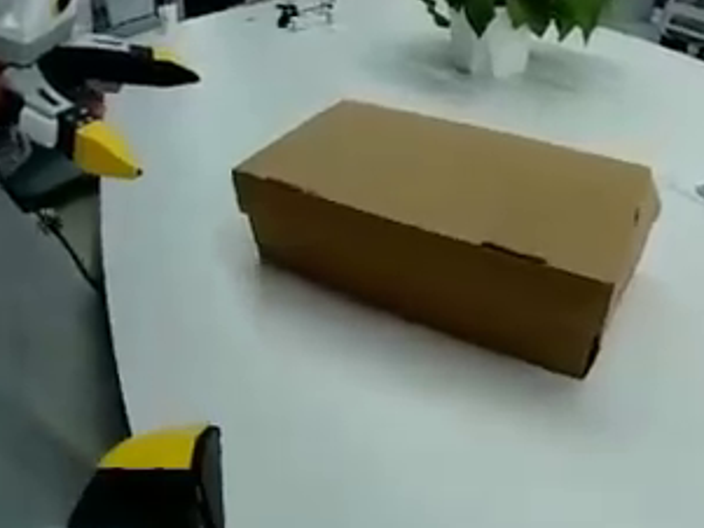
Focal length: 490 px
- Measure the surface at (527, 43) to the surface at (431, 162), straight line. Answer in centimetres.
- 54.0 cm
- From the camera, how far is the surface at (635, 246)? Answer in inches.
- 10.8 in
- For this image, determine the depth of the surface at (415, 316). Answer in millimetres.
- 359 mm
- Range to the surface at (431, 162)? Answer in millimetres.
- 360 mm
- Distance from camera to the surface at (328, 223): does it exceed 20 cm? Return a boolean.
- true
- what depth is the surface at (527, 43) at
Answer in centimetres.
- 74.4 cm
